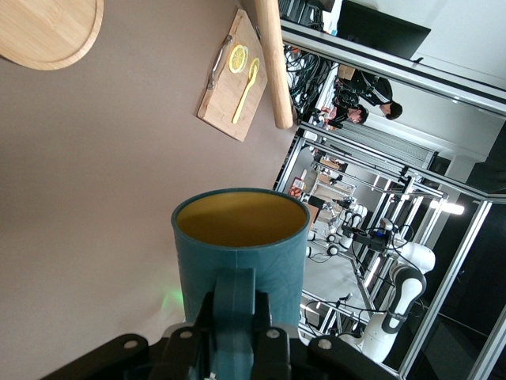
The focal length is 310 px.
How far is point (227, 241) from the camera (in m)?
0.206
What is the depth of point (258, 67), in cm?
81.3
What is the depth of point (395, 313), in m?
1.093
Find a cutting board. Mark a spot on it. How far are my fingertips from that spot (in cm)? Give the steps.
Where the fingertips would meet: pixel (236, 309), depth ≈ 16.4 cm
Cutting board: pixel (220, 102), depth ≈ 69.4 cm
Forward = object depth - fingertip depth = 69.4 - 16.4 = 53.0 cm
Right of the fingertips ≈ -7.0 cm
Down from the fingertips ≈ -26.8 cm
Straight-line distance = √(forward² + right² + down²) = √(53.0² + (-7.0)² + (-26.8)²) = 59.8 cm
